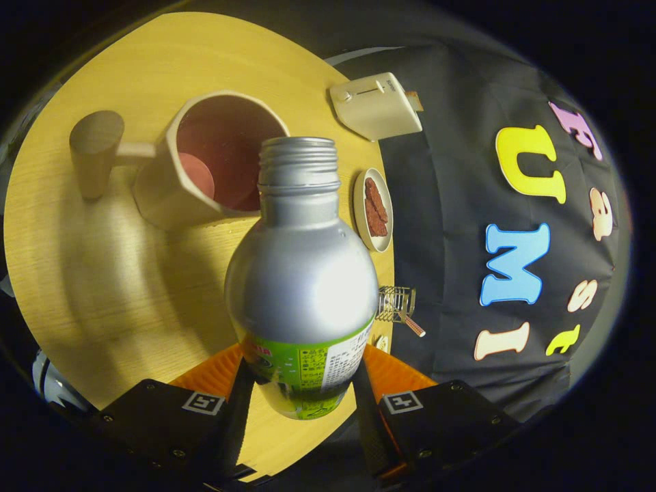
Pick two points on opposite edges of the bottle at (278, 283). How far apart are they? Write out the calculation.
Real size: about 5.8 cm
Edges: (226, 300), (369, 254)
Apparent size = sqrt((369 - 226)^2 + (300 - 254)^2) = 150 px
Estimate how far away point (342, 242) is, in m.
0.078
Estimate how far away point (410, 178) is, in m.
0.693
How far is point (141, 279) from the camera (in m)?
0.157
